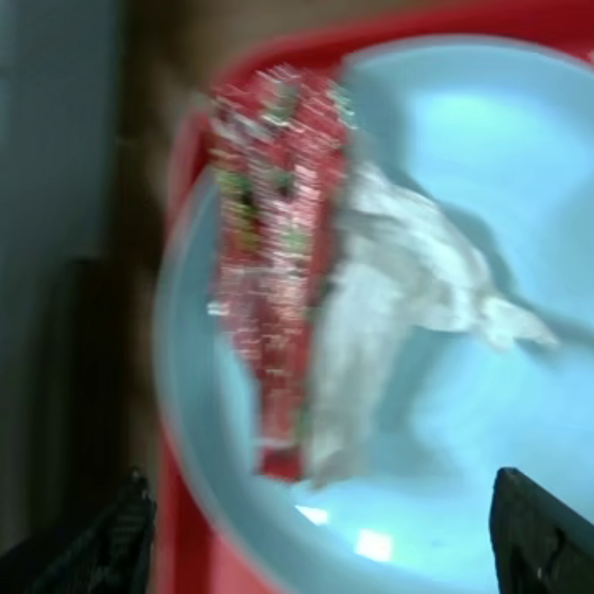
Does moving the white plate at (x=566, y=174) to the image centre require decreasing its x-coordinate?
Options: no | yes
yes
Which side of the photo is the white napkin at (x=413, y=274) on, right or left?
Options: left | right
right
